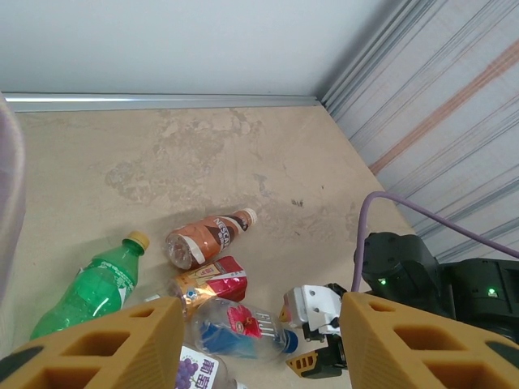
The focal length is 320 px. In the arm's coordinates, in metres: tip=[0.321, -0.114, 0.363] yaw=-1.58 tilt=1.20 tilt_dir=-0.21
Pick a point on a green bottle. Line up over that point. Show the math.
Green bottle: pixel (100, 289)
Spot straight below the gripper: below the image
Error right in the image ≈ -0.048 m
Error up in the image ≈ 0.104 m
Image right, in the arm's axes = (cos(yaw), sin(yaw)) = (cos(-1.58), sin(-1.58)) = (-0.009, -1.000)
Image up, in the arm's axes = (-sin(yaw), cos(yaw)) = (1.000, -0.009)
Move = error right × image right + error up × image up = -0.048 × (-0.009, -1.000) + 0.104 × (1.000, -0.009) = (0.104, 0.047) m
New position = tip + move = (0.321, -0.114) + (0.104, 0.047) = (0.425, -0.067) m
Length of the move = √(0.104² + 0.047²) = 0.114 m
Lined up before moving (within 0.02 m)? 0.114 ≥ 0.02, so no
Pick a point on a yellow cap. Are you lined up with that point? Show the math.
Yellow cap: pixel (138, 237)
Spot straight below the gripper: below the image
Error right in the image ≈ -0.024 m
Error up in the image ≈ 0.184 m
Image right, in the arm's axes = (cos(yaw), sin(yaw)) = (cos(-1.58), sin(-1.58)) = (-0.009, -1.000)
Image up, in the arm's axes = (-sin(yaw), cos(yaw)) = (1.000, -0.009)
Move = error right × image right + error up × image up = -0.024 × (-0.009, -1.000) + 0.184 × (1.000, -0.009) = (0.184, 0.022) m
New position = tip + move = (0.321, -0.114) + (0.184, 0.022) = (0.505, -0.092) m
Length of the move = √(0.184² + 0.022²) = 0.185 m
Lined up (within 0.02 m)? 0.185 ≥ 0.02, so no
